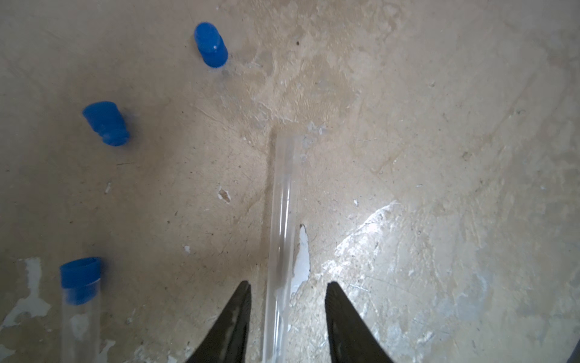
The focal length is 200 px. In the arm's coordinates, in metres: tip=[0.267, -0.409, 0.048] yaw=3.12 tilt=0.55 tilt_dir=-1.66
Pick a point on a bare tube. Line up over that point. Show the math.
Bare tube: pixel (282, 226)
Spot straight below the gripper: (287, 268)
Offset right in the image ≈ -0.003 m
Offset up in the image ≈ 0.025 m
Image right, in the arm's axes = (cos(yaw), sin(yaw)) = (cos(3.12), sin(3.12)) = (-1.000, 0.022)
Image up, in the arm's axes = (-sin(yaw), cos(yaw)) = (-0.022, -1.000)
Move = offset right * image right + offset up * image up = -0.003 * (-1.000, 0.022) + 0.025 * (-0.022, -1.000) = (0.002, -0.025) m
New position = tip + move = (0.267, -0.409) + (0.002, -0.025) = (0.269, -0.434) m
Distance to move = sqrt(0.002^2 + (-0.025)^2) = 0.025 m
Lined up already (within 0.02 m)? 0.025 >= 0.02, so no
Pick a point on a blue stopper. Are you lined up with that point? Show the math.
Blue stopper: pixel (206, 35)
Spot straight below the gripper: (287, 268)
Offset right in the image ≈ -0.045 m
Offset up in the image ≈ 0.126 m
Image right, in the arm's axes = (cos(yaw), sin(yaw)) = (cos(3.12), sin(3.12)) = (-1.000, 0.022)
Image up, in the arm's axes = (-sin(yaw), cos(yaw)) = (-0.022, -1.000)
Move = offset right * image right + offset up * image up = -0.045 * (-1.000, 0.022) + 0.126 * (-0.022, -1.000) = (0.042, -0.127) m
New position = tip + move = (0.267, -0.409) + (0.042, -0.127) = (0.309, -0.536) m
Distance to move = sqrt(0.042^2 + (-0.127)^2) = 0.134 m
Lined up (within 0.02 m)? 0.134 >= 0.02, so no
